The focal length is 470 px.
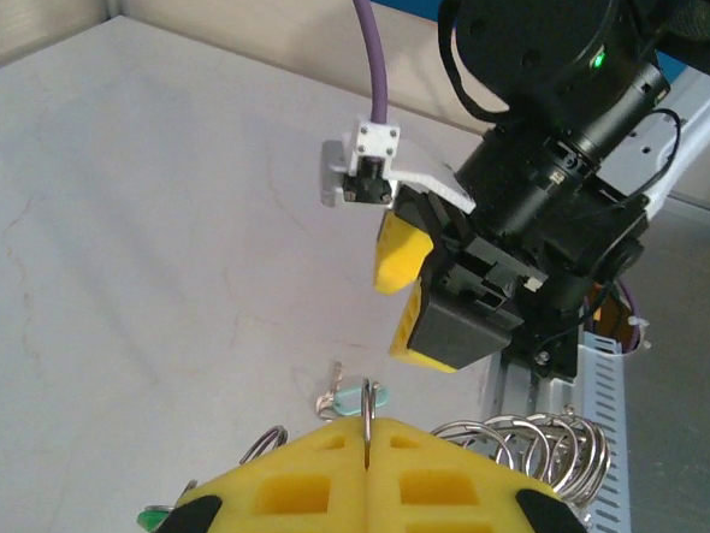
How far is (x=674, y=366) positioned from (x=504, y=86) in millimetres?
427

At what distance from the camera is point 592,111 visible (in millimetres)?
197

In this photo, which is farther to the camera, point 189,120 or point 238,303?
point 189,120

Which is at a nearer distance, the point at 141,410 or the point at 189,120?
the point at 141,410

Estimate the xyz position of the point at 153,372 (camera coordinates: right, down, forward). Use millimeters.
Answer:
(-162, 85, 380)

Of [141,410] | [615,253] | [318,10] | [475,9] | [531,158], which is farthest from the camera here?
[318,10]

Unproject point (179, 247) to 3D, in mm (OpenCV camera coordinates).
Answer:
(-174, -19, 472)

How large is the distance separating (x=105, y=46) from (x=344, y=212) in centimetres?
48.6

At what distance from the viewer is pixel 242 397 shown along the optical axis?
377 millimetres

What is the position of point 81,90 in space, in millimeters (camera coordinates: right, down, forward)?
(-363, -233, 627)

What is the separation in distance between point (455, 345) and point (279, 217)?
31.8cm

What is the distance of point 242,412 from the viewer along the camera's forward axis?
36.9 centimetres

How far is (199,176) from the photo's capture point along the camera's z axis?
0.549 m

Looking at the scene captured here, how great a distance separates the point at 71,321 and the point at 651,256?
0.634m

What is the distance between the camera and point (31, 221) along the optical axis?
1.526 ft

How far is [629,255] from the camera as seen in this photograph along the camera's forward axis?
1.273 ft

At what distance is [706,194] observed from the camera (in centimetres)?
66.4

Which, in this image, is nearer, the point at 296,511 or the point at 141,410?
the point at 296,511

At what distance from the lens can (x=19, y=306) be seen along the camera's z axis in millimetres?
402

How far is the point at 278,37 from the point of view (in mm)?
751

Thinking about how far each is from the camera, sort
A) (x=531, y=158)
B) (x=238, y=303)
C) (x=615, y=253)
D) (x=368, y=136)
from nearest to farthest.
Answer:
(x=368, y=136) → (x=531, y=158) → (x=615, y=253) → (x=238, y=303)

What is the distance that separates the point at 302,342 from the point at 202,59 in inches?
20.98

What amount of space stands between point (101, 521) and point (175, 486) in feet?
0.153
